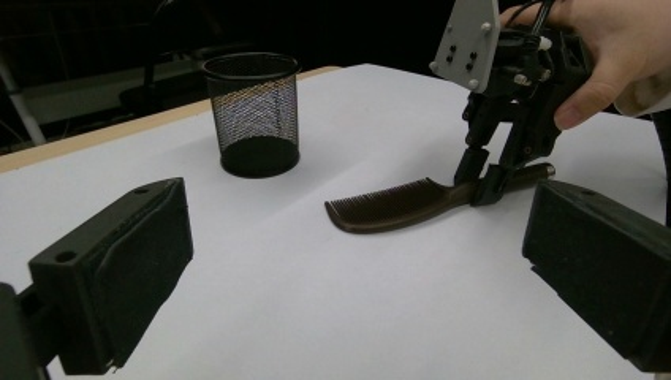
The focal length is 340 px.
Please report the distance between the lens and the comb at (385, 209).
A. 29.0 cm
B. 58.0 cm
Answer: A
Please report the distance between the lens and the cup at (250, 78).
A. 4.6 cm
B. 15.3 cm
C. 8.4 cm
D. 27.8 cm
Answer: D
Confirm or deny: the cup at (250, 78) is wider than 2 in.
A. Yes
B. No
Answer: A
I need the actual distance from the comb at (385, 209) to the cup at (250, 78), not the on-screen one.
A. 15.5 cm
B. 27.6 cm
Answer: A
